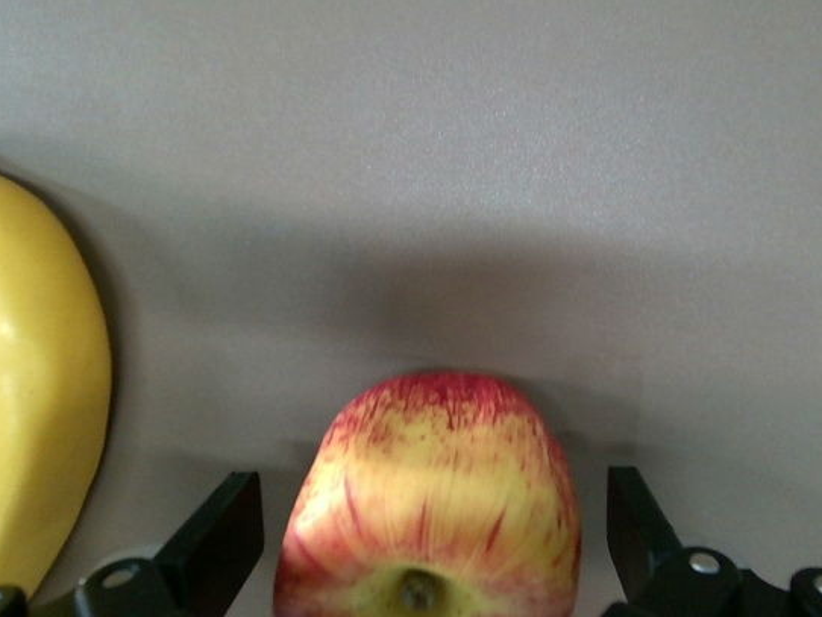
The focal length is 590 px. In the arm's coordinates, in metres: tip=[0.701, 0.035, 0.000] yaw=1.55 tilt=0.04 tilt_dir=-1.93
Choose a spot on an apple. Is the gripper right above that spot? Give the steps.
Apple: at (434, 510)
Where the gripper would land: (438, 481)
Error right in the picture ≈ 0.004 m
Error up in the picture ≈ 0.014 m, after correcting for the viewing angle (in raw pixels, the point is below the landing spot)
Picture right, in the arm's axes = (cos(yaw), sin(yaw)) = (cos(1.55), sin(1.55)) = (0.021, 1.000)
Picture up, in the arm's axes = (-sin(yaw), cos(yaw)) = (-1.000, 0.021)
Move = error right × picture right + error up × picture up = 0.004 × (0.021, 1.000) + 0.014 × (-1.000, 0.021) = (-0.014, 0.004) m
New position = tip + move = (0.701, 0.035) + (-0.014, 0.004) = (0.687, 0.039) m
Distance to move = √((-0.014)² + 0.004²) = 0.015 m
Lined up (within 0.02 m)? 0.015 < 0.02, so yes
